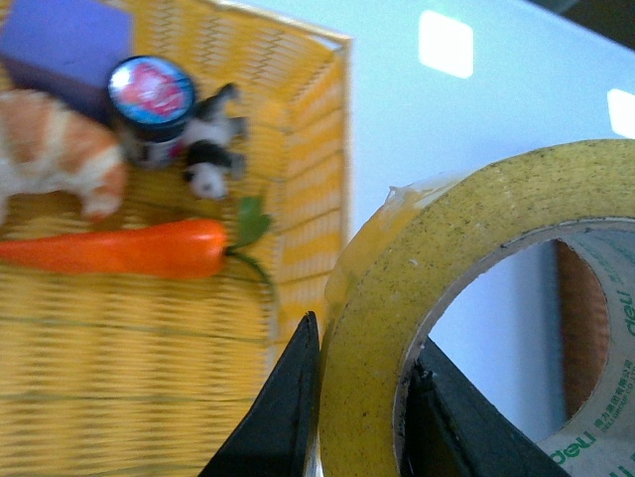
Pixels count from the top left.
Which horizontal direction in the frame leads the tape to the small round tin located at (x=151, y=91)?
Left.
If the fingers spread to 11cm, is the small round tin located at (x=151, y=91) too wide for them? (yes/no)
No.
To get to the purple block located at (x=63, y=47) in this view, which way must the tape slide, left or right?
Left.
